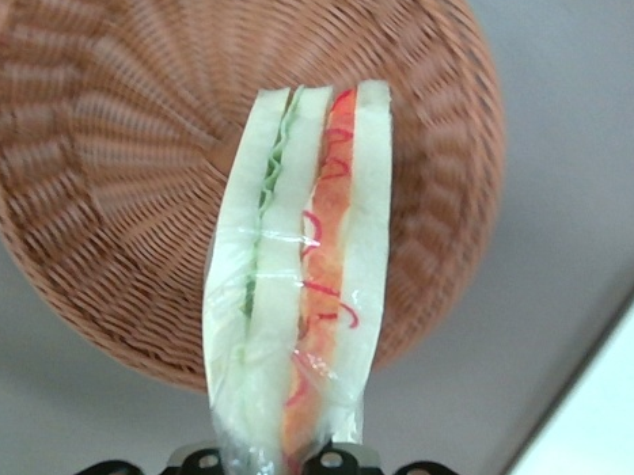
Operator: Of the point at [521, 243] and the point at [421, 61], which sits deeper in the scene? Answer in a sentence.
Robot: In terms of distance to the camera, between the point at [521, 243] and the point at [421, 61] the larger belongs to the point at [521, 243].
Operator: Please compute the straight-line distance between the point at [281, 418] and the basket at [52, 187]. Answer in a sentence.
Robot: The straight-line distance between the point at [281, 418] and the basket at [52, 187] is 11 inches.
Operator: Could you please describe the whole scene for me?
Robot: A sandwich-like item in clear plastic, with pale bread, a green wavy layer and an orange-red filling, is held by a dark gripper at the bottom of the view. Behind it is a round brown wicker basket on a plain grey surface. A pale, whitish area is visible in the lower right corner.
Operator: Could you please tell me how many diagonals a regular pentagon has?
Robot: A regular pentagon has five diagonals.
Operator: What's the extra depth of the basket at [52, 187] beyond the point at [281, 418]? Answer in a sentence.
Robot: The basket at [52, 187] is farther from the camera than the point at [281, 418] by 8 inches.
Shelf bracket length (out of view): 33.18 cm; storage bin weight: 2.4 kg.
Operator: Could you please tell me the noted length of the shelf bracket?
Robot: The shelf bracket's noted length is 33.18 cm.
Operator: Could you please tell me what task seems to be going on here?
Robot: Moving a wrapped sandwich with a gripper
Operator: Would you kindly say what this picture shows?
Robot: A gripper holds what looks like a sandwich in clear plastic wrapping above a round woven basket.
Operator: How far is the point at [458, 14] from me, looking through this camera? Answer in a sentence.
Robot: Relative to the camera, the point at [458, 14] sits at a depth of 10 inches.
